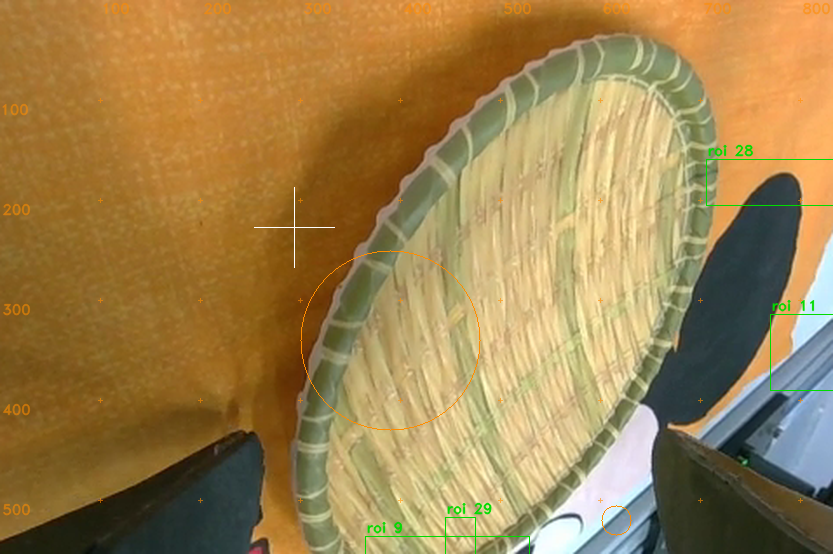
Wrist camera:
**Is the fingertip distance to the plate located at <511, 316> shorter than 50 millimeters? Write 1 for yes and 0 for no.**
0

